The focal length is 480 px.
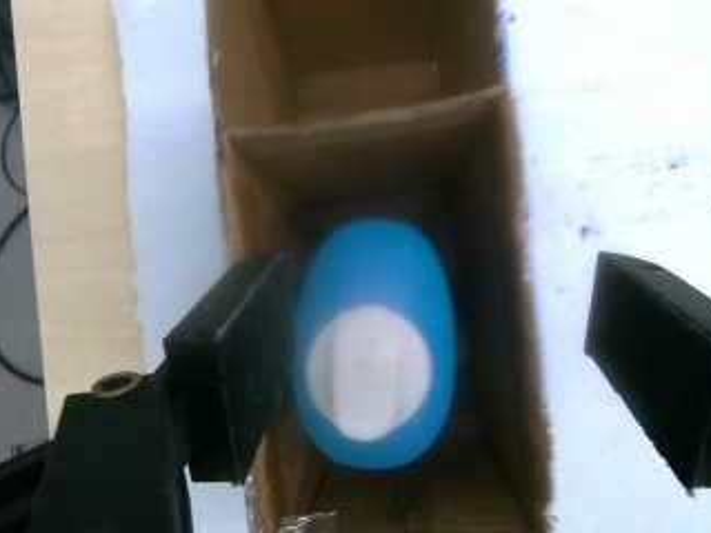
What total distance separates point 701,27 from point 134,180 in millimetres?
407

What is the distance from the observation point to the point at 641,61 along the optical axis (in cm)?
31.2

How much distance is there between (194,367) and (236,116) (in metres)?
0.13

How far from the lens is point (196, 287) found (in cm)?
33.8

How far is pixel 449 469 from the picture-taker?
0.23 metres

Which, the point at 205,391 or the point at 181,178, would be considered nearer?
the point at 205,391

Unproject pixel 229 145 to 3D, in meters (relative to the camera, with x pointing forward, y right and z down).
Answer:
(0.163, -0.041, -0.040)

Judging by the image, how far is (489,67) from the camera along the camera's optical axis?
0.17m

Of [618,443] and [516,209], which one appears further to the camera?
[618,443]

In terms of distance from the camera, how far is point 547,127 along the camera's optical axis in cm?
31.5

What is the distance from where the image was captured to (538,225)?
31.2cm

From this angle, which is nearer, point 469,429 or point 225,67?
point 225,67

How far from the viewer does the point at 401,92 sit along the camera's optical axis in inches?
12.88

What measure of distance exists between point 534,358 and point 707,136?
264mm

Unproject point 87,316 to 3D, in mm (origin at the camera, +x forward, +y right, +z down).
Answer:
(359, -189, 36)

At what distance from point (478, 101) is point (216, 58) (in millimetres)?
90

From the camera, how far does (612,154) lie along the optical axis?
0.31 metres

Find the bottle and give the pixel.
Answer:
(374, 345)
